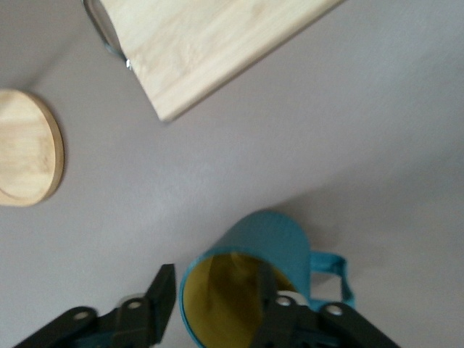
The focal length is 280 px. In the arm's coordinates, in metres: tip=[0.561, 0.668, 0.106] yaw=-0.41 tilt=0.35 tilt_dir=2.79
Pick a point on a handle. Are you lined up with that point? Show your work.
Handle: pixel (324, 262)
Going straight down, the gripper lands at: (259, 225)
Gap right in the image ≈ 0.059 m
Gap up in the image ≈ -0.019 m
Image right, in the arm's axes = (cos(yaw), sin(yaw)) = (cos(-0.41), sin(-0.41)) = (0.917, -0.399)
Image up, in the arm's axes = (-sin(yaw), cos(yaw)) = (0.399, 0.917)
Move = gap right × image right + gap up × image up = 0.059 × (0.917, -0.399) + (-0.019) × (0.399, 0.917) = (0.047, -0.041) m
New position = tip + move = (0.561, 0.668) + (0.047, -0.041) = (0.608, 0.627) m
Length of the move = √(0.047² + (-0.041)²) = 0.062 m
Lined up (within 0.02 m)? 0.062 ≥ 0.02, so no
